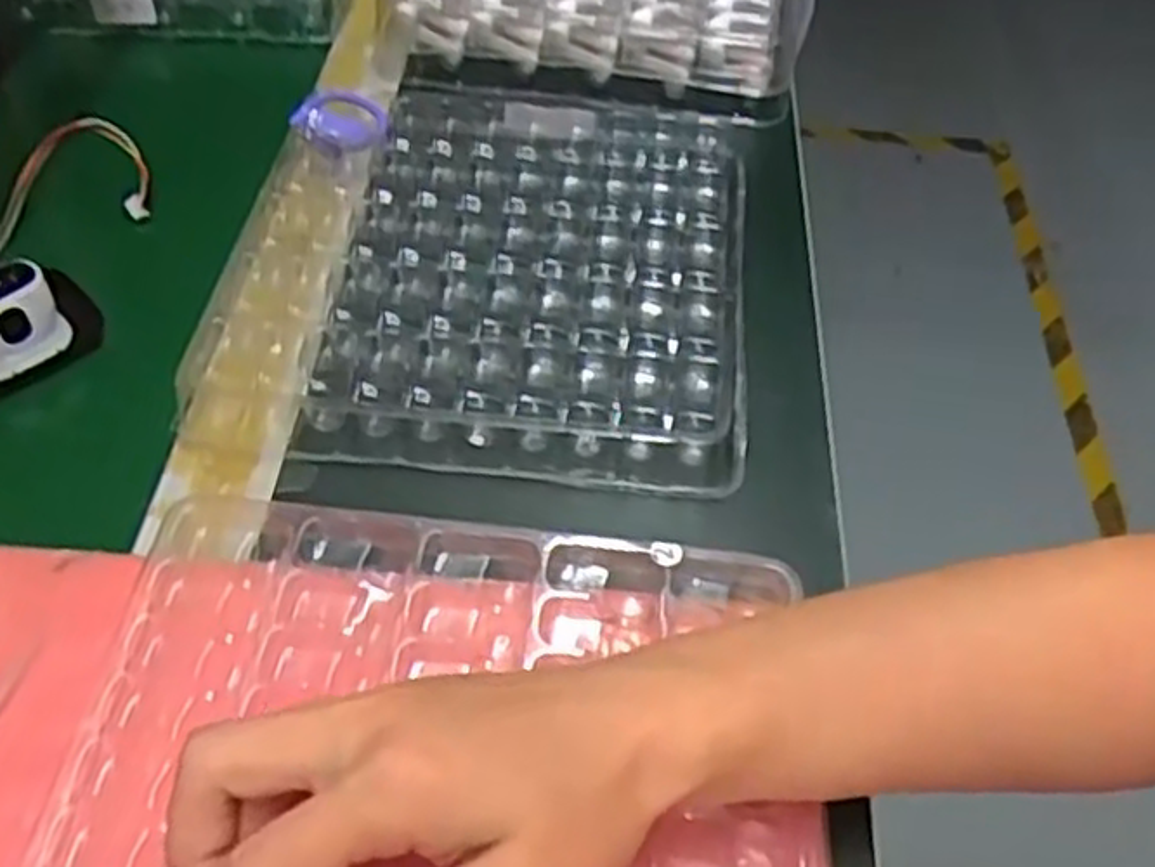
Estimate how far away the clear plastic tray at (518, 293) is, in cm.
58.1
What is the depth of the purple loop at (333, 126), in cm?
62.3
